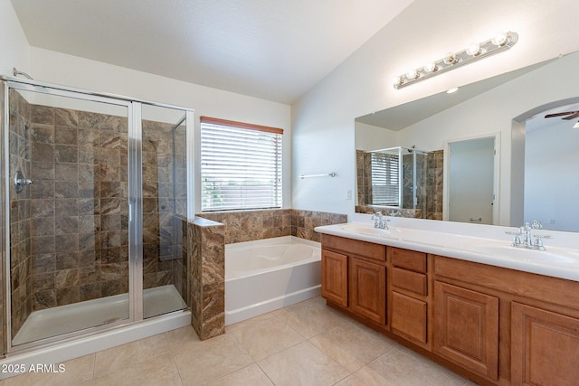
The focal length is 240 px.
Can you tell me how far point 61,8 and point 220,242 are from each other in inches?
84.1

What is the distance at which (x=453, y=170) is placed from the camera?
1.98m

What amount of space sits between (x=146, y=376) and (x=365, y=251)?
1745mm

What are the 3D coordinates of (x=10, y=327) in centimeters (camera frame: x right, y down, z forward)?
(-188, 91, 164)

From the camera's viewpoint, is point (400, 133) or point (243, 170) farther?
point (243, 170)

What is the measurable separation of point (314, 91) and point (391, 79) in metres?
1.11

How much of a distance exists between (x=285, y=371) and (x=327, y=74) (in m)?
3.04

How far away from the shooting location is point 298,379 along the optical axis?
5.01 ft

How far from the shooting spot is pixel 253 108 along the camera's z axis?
3326mm

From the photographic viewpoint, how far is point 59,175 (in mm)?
2225

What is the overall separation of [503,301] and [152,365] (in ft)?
7.12

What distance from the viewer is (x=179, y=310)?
2174mm

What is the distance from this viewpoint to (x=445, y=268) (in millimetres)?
1524

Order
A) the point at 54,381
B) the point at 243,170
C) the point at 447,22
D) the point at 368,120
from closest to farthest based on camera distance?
the point at 54,381, the point at 447,22, the point at 368,120, the point at 243,170

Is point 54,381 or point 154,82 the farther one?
point 154,82

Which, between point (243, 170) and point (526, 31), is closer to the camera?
point (526, 31)

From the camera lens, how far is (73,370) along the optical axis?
1603 mm

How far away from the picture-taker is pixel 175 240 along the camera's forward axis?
8.22 feet

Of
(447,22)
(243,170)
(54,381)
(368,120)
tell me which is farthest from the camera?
(243,170)

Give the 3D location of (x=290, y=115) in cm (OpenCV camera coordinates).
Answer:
(2, -118, 368)

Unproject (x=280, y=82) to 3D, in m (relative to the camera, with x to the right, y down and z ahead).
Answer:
(-0.12, -1.39, 3.06)

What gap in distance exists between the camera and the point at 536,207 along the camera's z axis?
1.59 m

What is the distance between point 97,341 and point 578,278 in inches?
112
